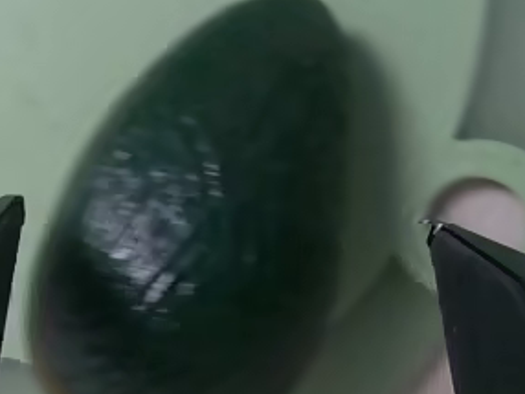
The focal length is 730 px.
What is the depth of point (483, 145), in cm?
13.8
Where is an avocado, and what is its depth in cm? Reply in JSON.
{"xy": [197, 250], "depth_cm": 10.8}
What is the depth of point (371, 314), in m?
0.157
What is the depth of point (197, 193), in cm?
10.9
